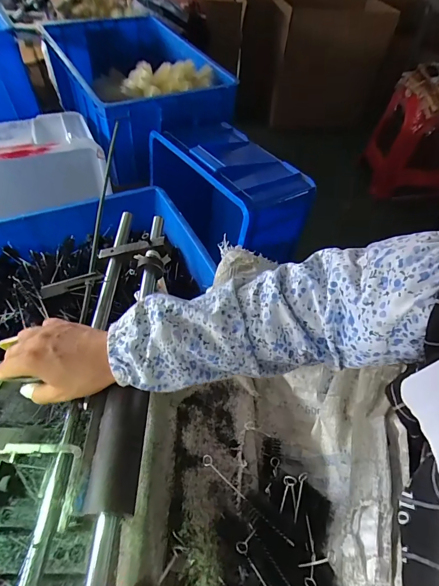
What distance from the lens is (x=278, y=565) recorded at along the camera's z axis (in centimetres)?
31.0

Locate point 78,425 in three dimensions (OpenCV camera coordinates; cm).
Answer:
(-13.3, 12.5, 33.1)

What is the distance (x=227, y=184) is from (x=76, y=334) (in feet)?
1.780

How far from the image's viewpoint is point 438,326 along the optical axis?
0.226 meters

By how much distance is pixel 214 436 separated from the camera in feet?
1.381

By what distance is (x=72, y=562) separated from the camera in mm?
330

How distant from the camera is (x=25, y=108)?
3.192 ft

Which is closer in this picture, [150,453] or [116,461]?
[116,461]

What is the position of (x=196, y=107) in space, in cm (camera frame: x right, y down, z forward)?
(-5.7, -46.6, 88.0)

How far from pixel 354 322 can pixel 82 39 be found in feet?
4.268

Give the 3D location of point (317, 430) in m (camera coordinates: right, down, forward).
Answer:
(0.127, 0.177, 0.452)

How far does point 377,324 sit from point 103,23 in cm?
132.5

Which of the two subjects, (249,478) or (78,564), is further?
(249,478)

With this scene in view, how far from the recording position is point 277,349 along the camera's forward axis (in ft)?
1.001

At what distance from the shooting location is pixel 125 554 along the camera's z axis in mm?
327

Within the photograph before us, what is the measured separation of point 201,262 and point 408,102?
1.472 metres

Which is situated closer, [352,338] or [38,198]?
[352,338]

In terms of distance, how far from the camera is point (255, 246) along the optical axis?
90.6 centimetres

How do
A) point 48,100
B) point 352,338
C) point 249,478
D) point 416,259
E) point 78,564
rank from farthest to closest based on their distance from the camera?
point 48,100 > point 249,478 > point 78,564 > point 352,338 > point 416,259

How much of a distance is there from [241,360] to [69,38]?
1.270 metres

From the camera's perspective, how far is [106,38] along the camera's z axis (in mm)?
1102

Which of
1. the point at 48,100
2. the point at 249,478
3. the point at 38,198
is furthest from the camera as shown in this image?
the point at 48,100

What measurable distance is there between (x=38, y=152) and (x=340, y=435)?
0.843 metres
